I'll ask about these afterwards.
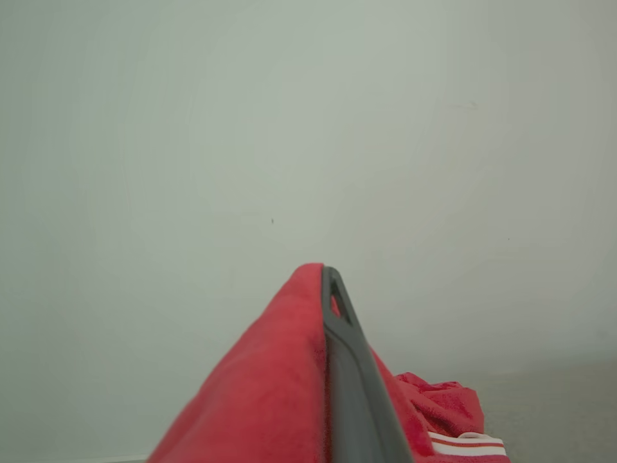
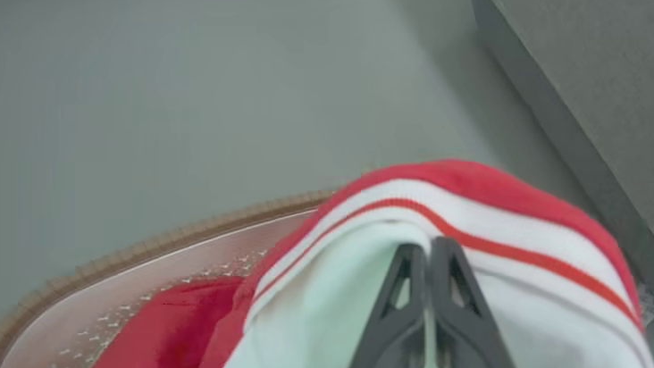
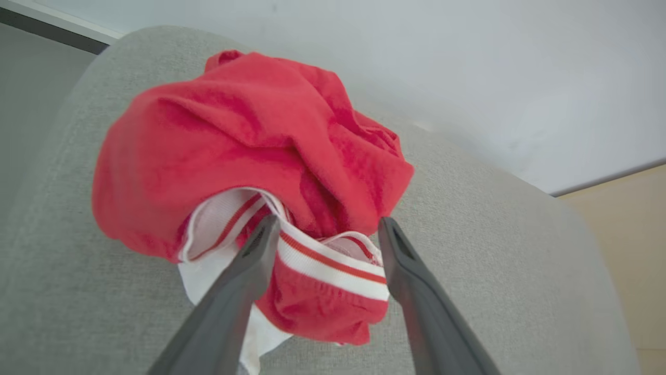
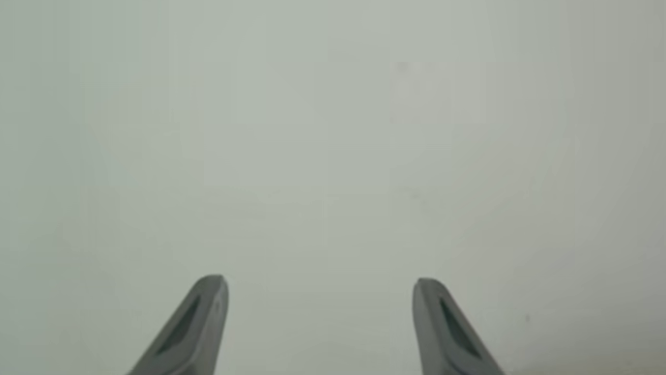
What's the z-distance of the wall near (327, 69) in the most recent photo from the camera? ~56.5 cm
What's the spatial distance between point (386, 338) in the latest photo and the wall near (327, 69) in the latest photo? ~35.9 cm
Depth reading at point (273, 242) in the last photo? ~60.9 cm
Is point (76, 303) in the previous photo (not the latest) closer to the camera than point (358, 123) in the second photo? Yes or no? yes
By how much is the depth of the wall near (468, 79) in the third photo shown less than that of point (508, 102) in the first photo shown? 22.0 cm
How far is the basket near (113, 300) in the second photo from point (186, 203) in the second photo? ~17.5 cm
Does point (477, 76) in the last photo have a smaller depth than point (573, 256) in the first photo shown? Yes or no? yes
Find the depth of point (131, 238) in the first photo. ~63.3 cm
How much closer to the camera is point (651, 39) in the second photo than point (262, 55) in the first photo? 30.9 cm
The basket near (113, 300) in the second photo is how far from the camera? ~28.1 cm
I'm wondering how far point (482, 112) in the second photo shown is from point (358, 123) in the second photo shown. ~16.6 cm
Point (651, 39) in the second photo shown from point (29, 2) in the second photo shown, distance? ~61.5 cm
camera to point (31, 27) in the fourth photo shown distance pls ~55.9 cm
